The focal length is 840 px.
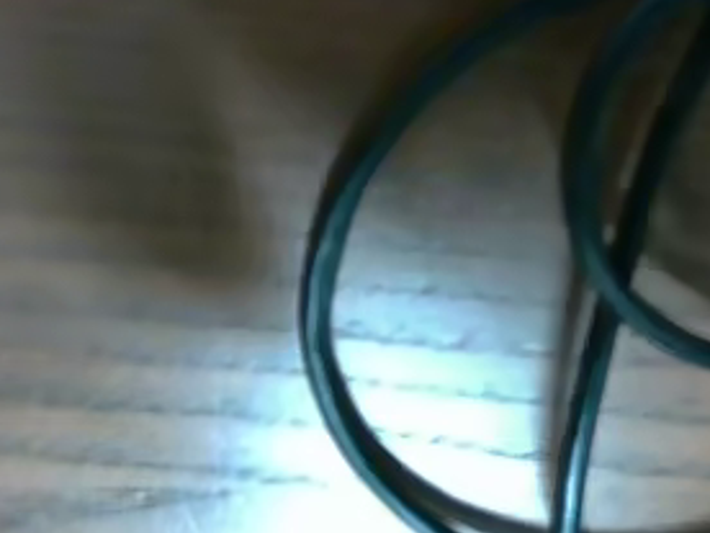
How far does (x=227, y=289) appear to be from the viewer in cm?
13.3

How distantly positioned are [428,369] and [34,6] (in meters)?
0.076

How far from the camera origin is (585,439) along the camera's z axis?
12.9 cm

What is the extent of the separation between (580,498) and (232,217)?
7.1 centimetres

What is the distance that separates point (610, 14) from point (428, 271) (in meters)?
0.047

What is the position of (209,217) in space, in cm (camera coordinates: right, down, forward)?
(-2.1, -0.7, 13.0)

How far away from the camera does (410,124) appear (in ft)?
0.409

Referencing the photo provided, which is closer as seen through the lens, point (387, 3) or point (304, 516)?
point (387, 3)

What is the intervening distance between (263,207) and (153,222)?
0.054 feet

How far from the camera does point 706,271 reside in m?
0.127

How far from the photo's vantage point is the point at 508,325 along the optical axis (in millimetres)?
132

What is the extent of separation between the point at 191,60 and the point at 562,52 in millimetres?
53

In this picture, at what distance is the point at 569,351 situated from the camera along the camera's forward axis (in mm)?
132

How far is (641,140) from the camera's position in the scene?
0.122m

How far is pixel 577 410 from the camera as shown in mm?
129

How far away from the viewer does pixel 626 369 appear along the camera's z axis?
0.132 metres

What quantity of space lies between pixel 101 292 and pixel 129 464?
0.029 meters

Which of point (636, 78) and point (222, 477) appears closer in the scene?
point (636, 78)

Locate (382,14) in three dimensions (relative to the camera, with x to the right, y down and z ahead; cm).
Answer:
(0.4, -3.5, 12.1)

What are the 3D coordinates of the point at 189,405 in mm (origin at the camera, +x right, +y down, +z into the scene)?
(-26, 22, 138)
